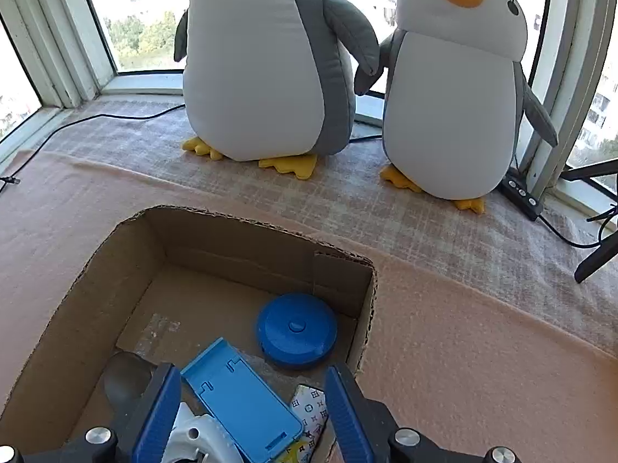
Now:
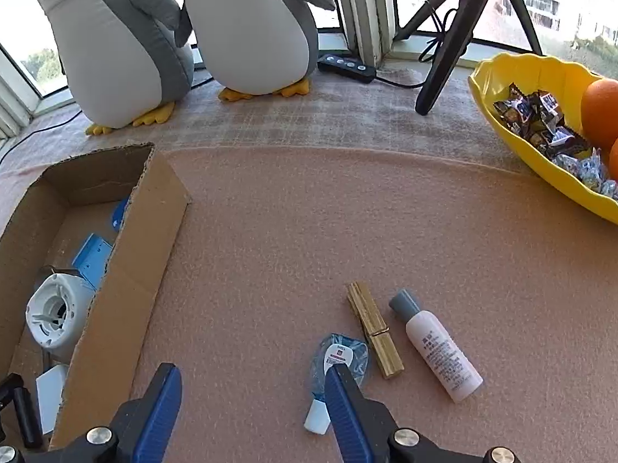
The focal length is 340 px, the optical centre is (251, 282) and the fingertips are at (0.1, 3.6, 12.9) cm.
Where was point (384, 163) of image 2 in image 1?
[554, 342]
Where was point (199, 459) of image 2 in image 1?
out of view
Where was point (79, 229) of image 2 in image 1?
[184, 309]
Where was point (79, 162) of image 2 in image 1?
[219, 223]
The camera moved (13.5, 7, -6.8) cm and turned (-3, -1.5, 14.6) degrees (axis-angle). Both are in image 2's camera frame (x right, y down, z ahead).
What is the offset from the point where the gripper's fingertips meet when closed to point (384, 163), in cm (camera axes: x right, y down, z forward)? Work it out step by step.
Match in image 1: (554, 342)
Lens distortion: too large to triangulate
Depth ≈ 24.2 cm
Right of the camera ≈ 10.4 cm
Down from the camera ≈ -9.4 cm
From the fingertips = (right, down, depth) - fingertips = (10.4, -9.4, 24.2) - (0.1, 3.6, 12.9) = (10.3, -13.0, 11.3) cm
Between the fingers? no
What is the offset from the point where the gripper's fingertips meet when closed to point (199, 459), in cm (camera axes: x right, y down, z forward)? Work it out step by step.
Match in image 1: out of view, so can't triangulate
Depth ≈ 18.5 cm
Right of the camera ≈ -3.2 cm
Down from the camera ≈ 10.8 cm
From the fingertips = (right, down, depth) - fingertips = (-3.2, 10.8, 18.5) - (0.1, 3.6, 12.9) = (-3.3, 7.2, 5.6) cm
Between the fingers? no
